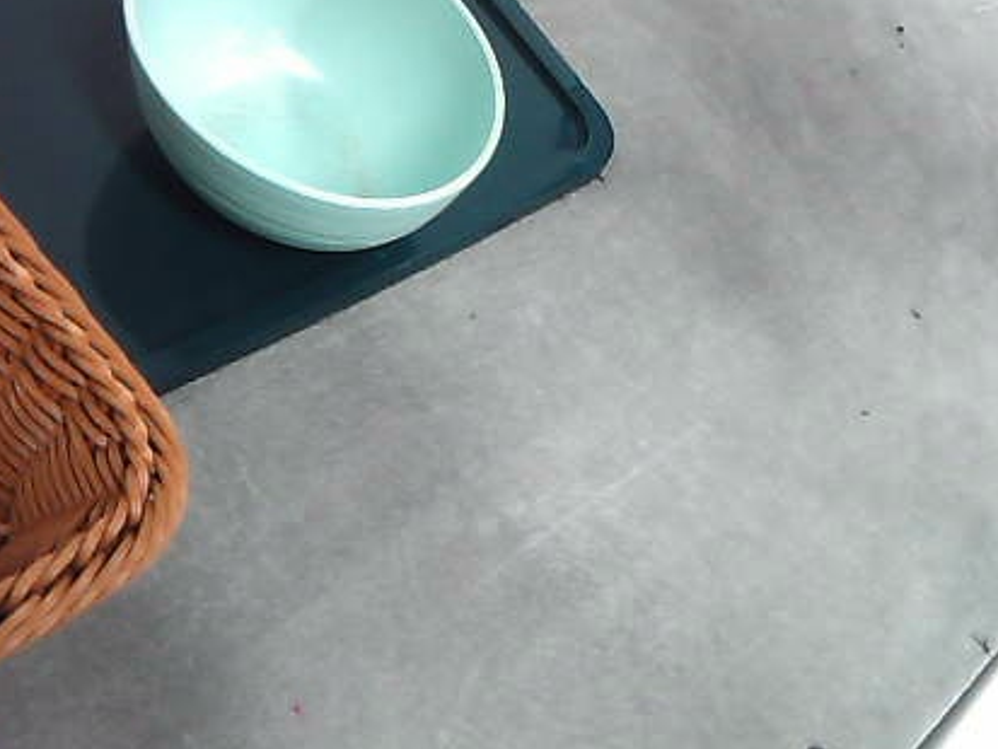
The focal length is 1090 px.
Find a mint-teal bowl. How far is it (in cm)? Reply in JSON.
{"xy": [320, 93], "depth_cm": 40.3}
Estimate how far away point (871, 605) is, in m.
0.429
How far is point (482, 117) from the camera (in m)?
0.373
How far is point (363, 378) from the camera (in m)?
0.374
